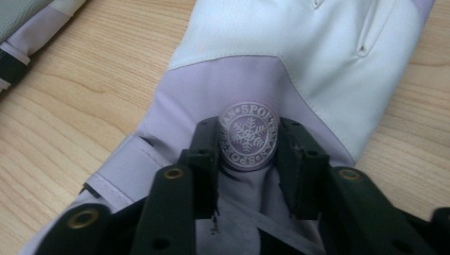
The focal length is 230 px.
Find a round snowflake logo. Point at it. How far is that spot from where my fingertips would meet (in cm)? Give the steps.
Where the fingertips would meet: pixel (242, 145), depth ≈ 11.2 cm
Round snowflake logo: pixel (248, 120), depth ≈ 9.1 cm
Forward = object depth - fingertip depth = 9.1 - 11.2 = -2.1 cm
Right of the fingertips ≈ 0.1 cm
Down from the fingertips ≈ -1.1 cm
Distance = √(forward² + right² + down²) = √((-2.1)² + 0.1² + (-1.1)²) = 2.4 cm
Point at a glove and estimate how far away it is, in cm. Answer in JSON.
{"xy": [33, 18], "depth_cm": 15.1}
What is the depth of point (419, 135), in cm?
11.4
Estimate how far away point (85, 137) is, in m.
0.139
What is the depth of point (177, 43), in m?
0.155
